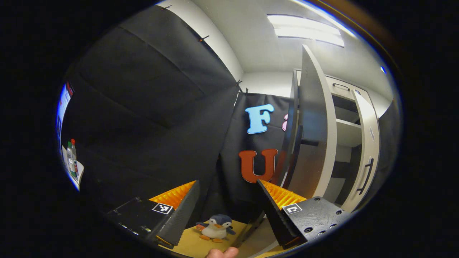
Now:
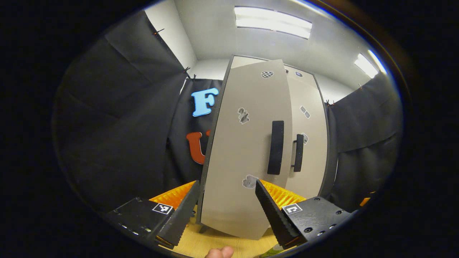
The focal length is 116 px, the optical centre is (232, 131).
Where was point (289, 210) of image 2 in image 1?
on the gripper
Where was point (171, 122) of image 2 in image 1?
[224, 137]
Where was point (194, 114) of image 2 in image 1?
[249, 131]
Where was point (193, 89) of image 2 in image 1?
[246, 104]
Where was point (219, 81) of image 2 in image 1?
[274, 97]
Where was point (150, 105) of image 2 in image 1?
[203, 118]
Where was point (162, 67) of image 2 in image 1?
[215, 78]
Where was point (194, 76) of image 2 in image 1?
[246, 90]
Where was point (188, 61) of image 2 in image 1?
[236, 73]
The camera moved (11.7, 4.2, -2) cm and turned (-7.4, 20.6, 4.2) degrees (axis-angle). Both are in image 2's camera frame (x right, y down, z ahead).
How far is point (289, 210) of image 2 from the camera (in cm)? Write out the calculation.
Match in image 1: it moves with the camera, so can't triangulate
Depth ~ 6.0 cm
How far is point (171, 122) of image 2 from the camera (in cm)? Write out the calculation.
Match in image 1: (224, 137)
Lens distortion: too large to triangulate
Depth ~ 90.6 cm
